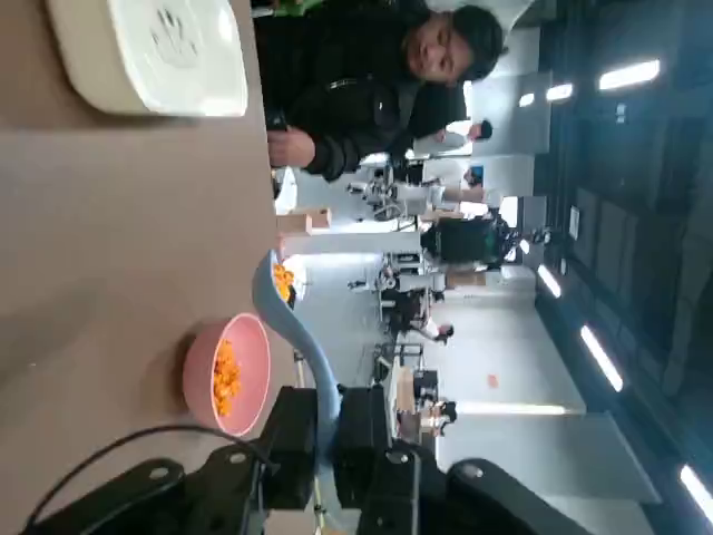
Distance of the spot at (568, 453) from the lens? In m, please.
Depth: 5.639 m.
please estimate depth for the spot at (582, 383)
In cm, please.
670.3 cm.
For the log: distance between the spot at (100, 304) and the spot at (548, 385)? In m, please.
About 7.438 m apart.
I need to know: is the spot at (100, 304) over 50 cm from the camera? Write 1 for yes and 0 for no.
0
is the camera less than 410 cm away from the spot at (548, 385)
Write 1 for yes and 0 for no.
0
